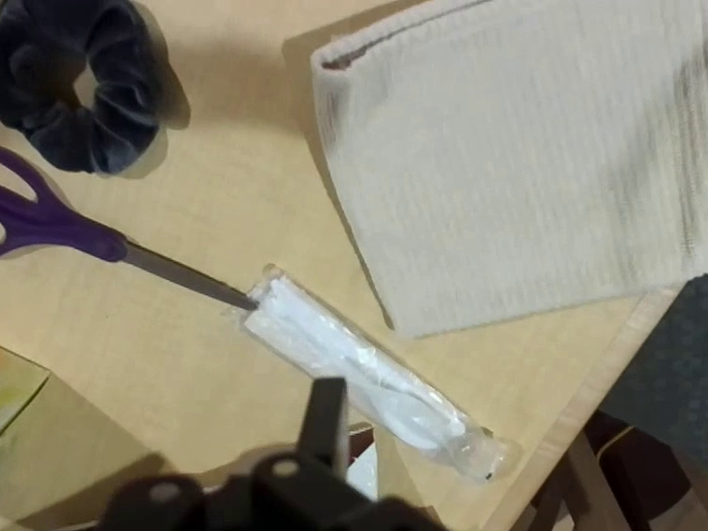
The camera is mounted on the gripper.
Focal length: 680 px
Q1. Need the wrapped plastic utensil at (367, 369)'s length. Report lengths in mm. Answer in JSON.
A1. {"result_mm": 212}

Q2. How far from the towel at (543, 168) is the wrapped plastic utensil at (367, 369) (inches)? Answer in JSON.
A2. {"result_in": 6.6}

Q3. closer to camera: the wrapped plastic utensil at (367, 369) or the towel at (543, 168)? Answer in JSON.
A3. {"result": "towel"}

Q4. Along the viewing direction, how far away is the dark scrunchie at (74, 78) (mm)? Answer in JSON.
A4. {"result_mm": 381}

